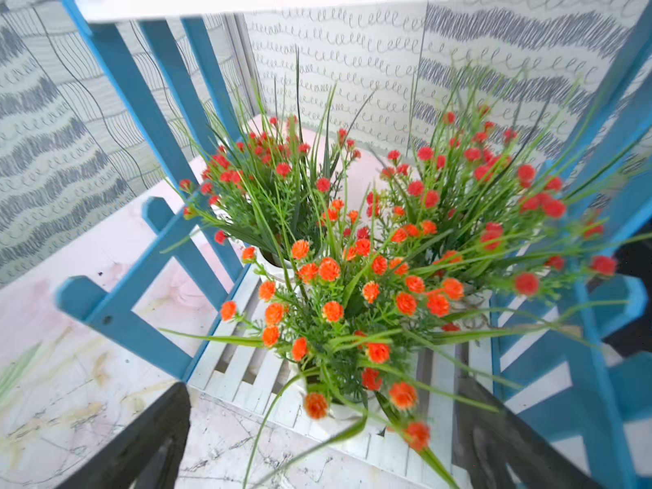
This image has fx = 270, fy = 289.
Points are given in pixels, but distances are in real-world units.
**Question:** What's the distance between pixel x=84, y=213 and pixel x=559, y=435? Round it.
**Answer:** The distance is about 67 cm.

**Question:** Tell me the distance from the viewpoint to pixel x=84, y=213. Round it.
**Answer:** It's roughly 48 cm from the lens.

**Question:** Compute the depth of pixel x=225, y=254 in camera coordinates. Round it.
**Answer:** Roughly 30 cm.

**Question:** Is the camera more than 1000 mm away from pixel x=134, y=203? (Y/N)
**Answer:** N

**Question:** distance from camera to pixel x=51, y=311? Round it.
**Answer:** 36 cm, roughly.

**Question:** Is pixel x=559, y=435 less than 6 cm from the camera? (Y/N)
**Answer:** N

